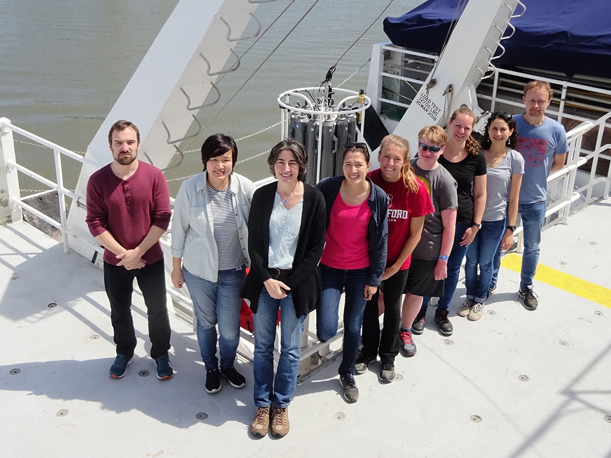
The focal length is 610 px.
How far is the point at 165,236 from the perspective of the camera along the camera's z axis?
13.7 ft

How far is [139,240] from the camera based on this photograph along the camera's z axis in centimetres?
307

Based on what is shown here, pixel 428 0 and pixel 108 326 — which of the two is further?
pixel 428 0

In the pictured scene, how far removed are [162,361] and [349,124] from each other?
3744 millimetres

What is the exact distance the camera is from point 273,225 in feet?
8.97

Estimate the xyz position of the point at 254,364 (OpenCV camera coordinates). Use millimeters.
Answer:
(-249, 662, 2950)

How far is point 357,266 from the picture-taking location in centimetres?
297

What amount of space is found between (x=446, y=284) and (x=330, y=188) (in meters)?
1.30

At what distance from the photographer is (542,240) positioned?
5.05m

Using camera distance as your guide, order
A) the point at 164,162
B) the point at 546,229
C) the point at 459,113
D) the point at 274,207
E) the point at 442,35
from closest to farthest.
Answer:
the point at 274,207 < the point at 459,113 < the point at 164,162 < the point at 546,229 < the point at 442,35

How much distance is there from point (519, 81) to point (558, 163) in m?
4.54

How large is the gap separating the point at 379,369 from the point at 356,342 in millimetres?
367

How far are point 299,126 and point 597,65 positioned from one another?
139 inches

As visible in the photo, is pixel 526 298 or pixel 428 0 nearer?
pixel 526 298

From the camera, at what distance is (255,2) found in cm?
332

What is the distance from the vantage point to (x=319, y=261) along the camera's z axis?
2928 millimetres

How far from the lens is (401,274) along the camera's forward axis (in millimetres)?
3211

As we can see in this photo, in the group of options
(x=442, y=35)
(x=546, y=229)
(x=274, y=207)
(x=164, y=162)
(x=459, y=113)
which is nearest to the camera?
(x=274, y=207)

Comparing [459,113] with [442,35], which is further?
[442,35]

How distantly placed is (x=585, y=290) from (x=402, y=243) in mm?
1915

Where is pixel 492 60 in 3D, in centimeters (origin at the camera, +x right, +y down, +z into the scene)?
(252, -226, 817)

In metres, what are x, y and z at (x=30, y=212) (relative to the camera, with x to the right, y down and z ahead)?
(-2.17, -0.13, 4.77)

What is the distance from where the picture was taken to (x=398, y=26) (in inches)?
337
